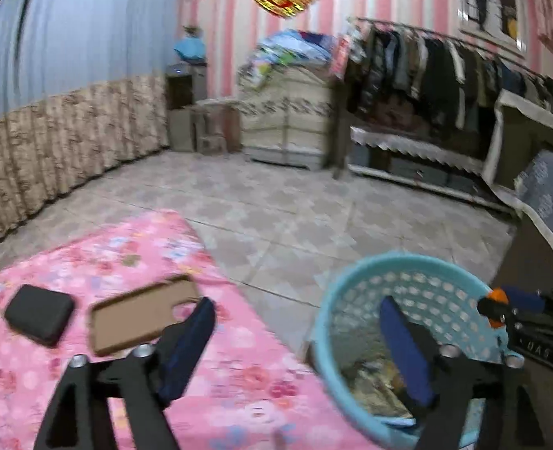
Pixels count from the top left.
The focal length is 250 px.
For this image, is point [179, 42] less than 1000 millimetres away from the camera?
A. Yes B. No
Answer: B.
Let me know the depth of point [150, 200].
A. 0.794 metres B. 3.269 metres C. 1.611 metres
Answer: C.
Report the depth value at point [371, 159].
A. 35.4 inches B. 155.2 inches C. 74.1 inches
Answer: C.
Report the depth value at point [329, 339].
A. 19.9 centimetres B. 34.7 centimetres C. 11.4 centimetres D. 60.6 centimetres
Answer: A.
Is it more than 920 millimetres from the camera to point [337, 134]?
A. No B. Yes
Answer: B.
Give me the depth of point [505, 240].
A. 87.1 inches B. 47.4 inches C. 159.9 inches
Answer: B.
